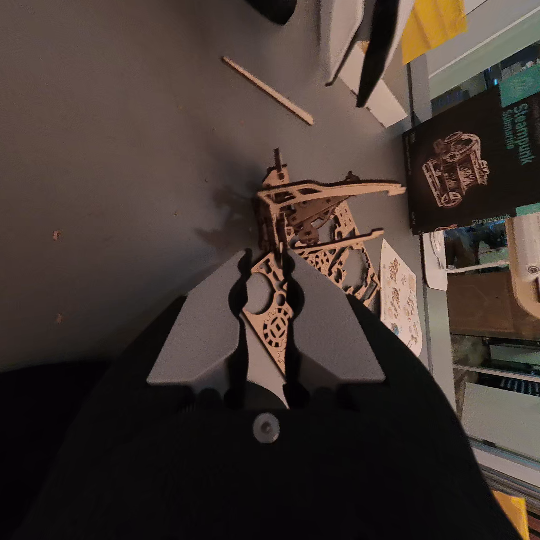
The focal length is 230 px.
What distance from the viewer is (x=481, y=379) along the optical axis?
4156 millimetres

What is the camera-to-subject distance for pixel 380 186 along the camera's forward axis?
4.95 inches

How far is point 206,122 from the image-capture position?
0.512 feet

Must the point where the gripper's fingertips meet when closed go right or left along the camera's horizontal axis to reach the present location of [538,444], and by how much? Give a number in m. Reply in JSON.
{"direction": "right", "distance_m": 3.219}

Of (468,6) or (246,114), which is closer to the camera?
(246,114)

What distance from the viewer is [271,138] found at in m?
0.197

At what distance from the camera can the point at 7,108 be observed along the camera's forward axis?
0.094 m

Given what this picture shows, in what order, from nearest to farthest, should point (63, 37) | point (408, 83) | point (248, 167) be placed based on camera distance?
point (63, 37) → point (248, 167) → point (408, 83)

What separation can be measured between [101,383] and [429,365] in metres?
0.506

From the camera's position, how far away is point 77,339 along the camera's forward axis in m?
0.102

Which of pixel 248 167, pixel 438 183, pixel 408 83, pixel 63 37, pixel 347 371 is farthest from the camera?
pixel 408 83

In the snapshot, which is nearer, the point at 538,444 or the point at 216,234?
the point at 216,234

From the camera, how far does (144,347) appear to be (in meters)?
0.073

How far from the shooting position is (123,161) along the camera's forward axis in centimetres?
12.0

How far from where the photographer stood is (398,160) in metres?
0.408

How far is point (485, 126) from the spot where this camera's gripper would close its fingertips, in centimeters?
42.5

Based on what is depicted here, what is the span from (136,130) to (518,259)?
50.7 centimetres

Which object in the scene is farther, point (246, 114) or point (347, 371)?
point (246, 114)

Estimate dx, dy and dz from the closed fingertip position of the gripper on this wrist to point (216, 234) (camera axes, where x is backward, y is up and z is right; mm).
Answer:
(0, 11, -34)

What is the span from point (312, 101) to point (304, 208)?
0.555ft

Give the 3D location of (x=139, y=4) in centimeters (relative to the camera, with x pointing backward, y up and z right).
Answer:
(-13.4, 15.7, -7.7)

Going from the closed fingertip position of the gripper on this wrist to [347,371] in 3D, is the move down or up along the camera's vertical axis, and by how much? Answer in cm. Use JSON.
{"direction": "down", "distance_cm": 4.3}

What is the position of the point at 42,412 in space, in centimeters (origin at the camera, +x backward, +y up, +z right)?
(-8.0, -5.0, -8.0)

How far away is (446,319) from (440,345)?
8.9 centimetres

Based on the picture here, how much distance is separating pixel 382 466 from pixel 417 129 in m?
0.531

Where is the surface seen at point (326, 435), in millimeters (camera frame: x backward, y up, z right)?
(-49, -36, 12)

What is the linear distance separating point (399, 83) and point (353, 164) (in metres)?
0.212
